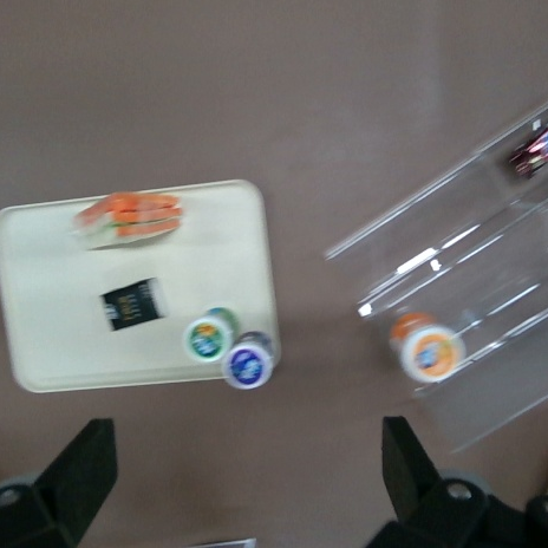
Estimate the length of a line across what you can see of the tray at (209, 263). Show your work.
Physical span: about 39.2 cm
Opposite edges: (3, 305), (270, 274)
Apparent span = sqrt((270 - 3)^2 + (305 - 274)^2) = 269 px
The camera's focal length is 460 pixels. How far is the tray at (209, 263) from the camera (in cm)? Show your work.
Distance from the camera = focal length * physical span / apparent span = 460 * 39.2 / 269 = 67.0 cm
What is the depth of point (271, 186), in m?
0.611
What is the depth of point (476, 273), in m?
0.601
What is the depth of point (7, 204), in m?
0.640
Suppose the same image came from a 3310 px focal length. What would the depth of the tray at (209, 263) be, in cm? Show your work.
Distance from the camera = focal length * physical span / apparent span = 3310 * 39.2 / 269 = 482.3 cm
